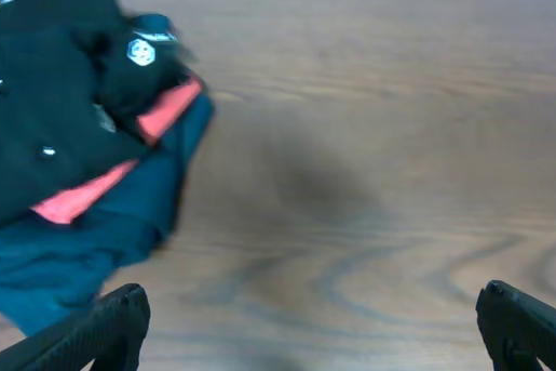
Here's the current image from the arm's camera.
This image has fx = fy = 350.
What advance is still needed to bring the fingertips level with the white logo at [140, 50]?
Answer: 9.3 in.
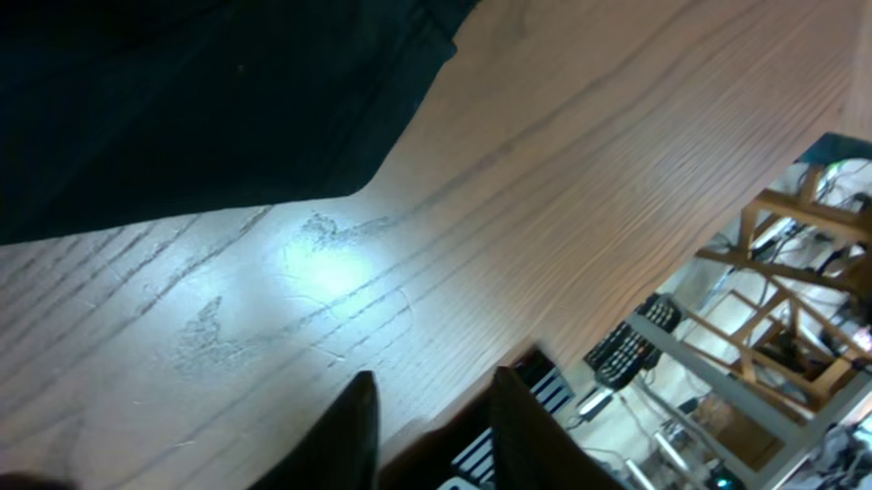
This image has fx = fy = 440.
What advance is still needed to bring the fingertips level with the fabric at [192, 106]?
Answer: 3.4 in.
